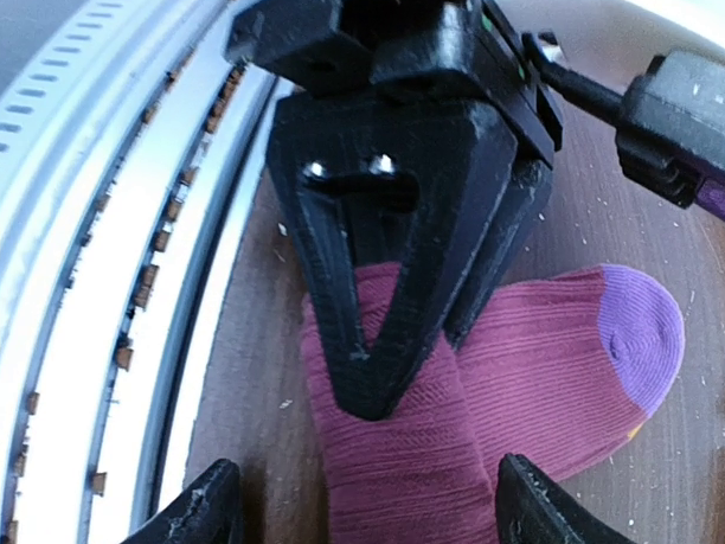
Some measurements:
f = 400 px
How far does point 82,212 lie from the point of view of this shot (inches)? It's roughly 4.9 inches from the lens.
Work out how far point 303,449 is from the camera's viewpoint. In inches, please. 4.7 inches or so.
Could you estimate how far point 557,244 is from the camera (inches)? 7.4 inches, roughly.
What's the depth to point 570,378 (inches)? Approximately 5.6 inches.
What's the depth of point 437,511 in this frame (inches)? That's 3.3 inches.
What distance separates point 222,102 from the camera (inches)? Depth: 6.5 inches.
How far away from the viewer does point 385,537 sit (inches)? About 3.3 inches from the camera.
